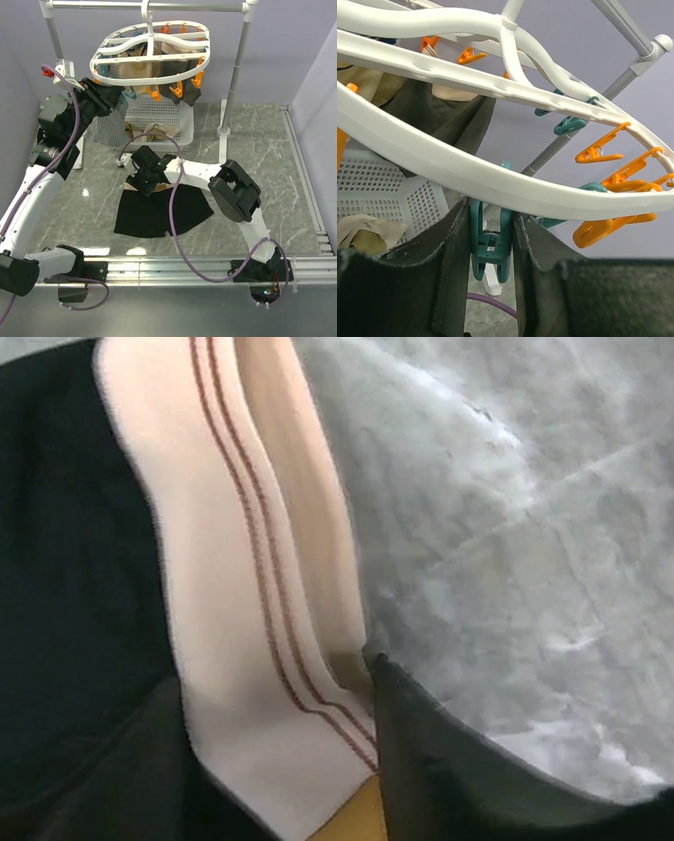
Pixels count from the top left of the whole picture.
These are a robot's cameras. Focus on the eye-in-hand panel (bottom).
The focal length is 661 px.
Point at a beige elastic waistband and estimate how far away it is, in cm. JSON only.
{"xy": [242, 529], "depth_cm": 12.3}
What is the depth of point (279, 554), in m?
0.123
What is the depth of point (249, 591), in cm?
12.6
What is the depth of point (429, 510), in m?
0.139
